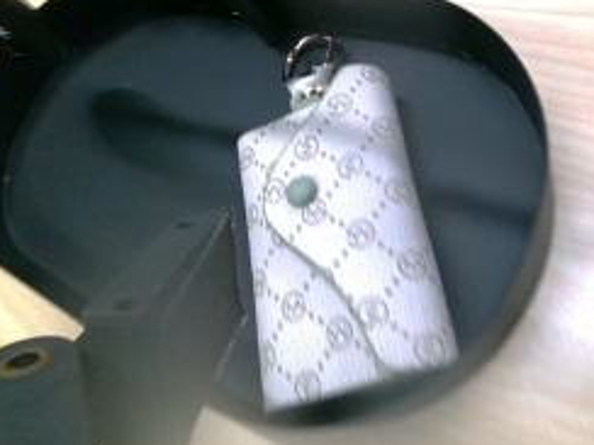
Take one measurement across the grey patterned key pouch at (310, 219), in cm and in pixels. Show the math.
Actual size ≈ 5.8 cm
Edges: (249, 235), (414, 193)
Size in the image = √((414 - 249)² + (235 - 193)²) = 170 px
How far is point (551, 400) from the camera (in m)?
0.150
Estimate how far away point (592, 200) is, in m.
0.166
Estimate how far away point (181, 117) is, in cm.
24.7
